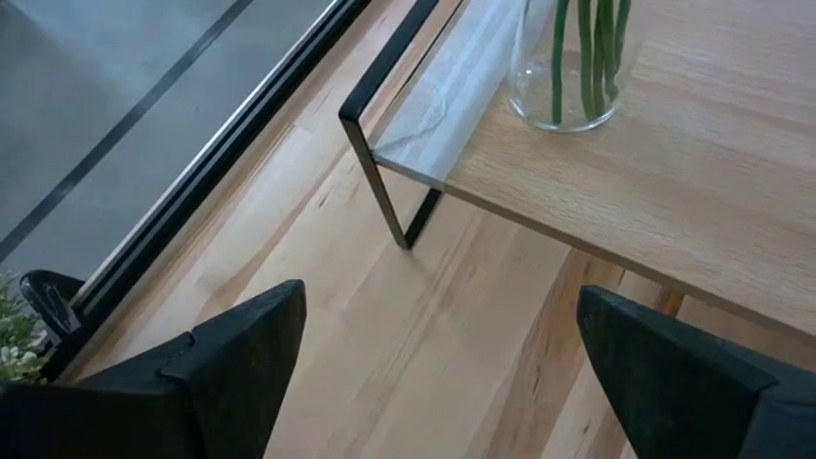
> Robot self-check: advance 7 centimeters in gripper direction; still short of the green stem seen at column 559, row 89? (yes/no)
Yes
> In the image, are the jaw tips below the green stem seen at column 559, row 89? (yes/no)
Yes
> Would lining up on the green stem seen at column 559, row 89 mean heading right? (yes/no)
Yes
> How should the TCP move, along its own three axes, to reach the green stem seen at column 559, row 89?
6.2 centimeters right, then 5.2 centimeters up, then 11.7 centimeters forward
